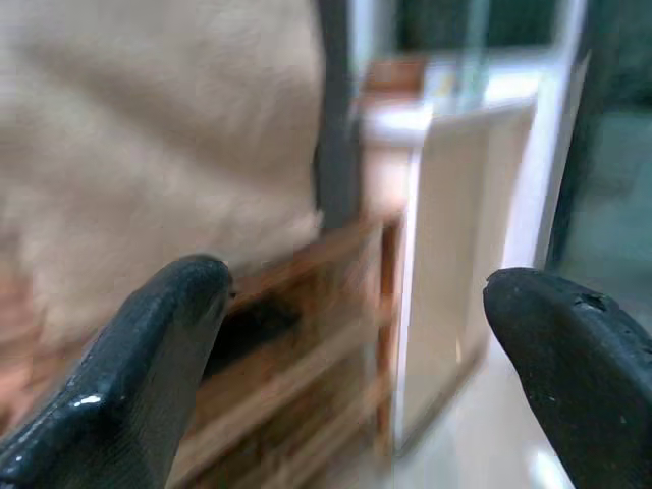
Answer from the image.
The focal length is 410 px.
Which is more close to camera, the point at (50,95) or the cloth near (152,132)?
point at (50,95)

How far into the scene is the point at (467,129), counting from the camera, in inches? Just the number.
30.9

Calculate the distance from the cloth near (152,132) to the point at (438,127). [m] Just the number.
0.469

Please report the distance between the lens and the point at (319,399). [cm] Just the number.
81.6

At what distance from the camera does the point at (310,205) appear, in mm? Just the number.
572

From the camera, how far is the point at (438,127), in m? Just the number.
0.681

